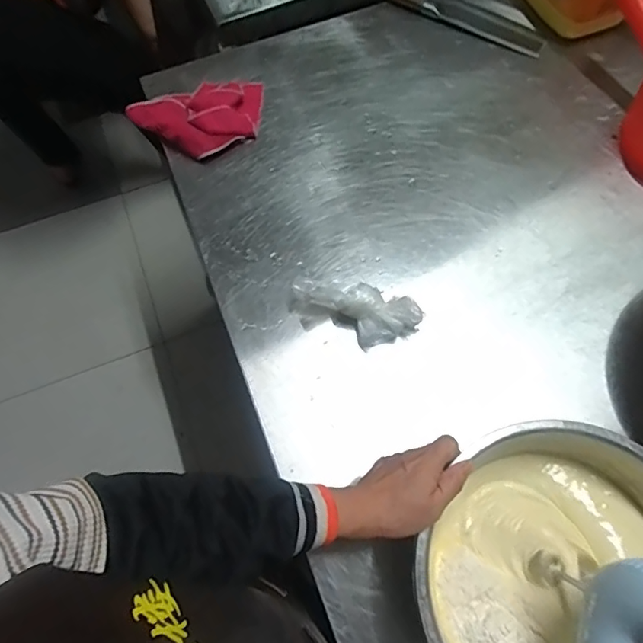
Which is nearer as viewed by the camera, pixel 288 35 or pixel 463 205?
pixel 463 205

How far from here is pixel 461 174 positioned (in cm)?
71.8

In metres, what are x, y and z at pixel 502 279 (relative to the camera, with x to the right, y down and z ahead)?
(0.240, -0.056, 0.651)

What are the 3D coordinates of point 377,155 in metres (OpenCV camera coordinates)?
(0.085, -0.254, 0.740)

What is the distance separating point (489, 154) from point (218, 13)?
1.969 ft

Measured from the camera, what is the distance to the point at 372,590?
0.521 m

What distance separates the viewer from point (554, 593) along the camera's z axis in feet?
1.508

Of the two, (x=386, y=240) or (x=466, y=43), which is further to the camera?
(x=466, y=43)

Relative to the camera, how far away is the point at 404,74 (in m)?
0.808

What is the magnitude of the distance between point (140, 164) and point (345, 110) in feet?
3.782

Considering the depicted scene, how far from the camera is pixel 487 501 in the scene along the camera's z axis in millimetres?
511

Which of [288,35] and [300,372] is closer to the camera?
[300,372]

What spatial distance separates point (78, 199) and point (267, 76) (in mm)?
1188

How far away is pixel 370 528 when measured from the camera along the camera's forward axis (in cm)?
41.5

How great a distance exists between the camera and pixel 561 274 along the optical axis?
2.129ft

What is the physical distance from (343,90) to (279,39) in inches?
6.35

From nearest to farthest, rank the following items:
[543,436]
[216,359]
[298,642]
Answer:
[298,642] → [543,436] → [216,359]

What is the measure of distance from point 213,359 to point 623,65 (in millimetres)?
1218

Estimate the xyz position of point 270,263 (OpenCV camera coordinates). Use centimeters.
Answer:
(-7.0, -8.1, 66.8)

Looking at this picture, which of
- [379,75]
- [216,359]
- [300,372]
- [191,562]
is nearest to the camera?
[191,562]

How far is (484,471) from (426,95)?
586 mm

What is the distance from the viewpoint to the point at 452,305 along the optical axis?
0.644m

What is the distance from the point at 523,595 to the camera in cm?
46.6
